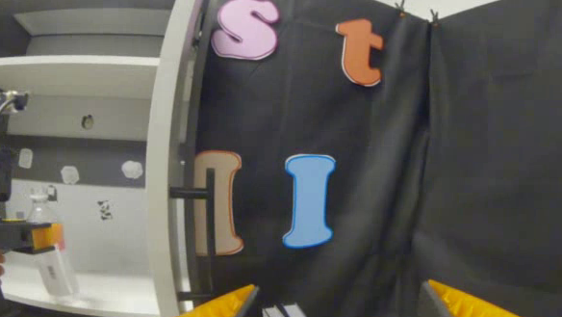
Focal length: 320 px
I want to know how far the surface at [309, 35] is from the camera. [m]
0.933 m
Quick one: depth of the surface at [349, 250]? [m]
0.936 m
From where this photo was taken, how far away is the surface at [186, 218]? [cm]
45.2 cm
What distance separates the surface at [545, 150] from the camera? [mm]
583 mm
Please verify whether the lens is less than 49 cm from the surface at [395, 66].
No
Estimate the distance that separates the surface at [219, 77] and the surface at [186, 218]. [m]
0.542 m
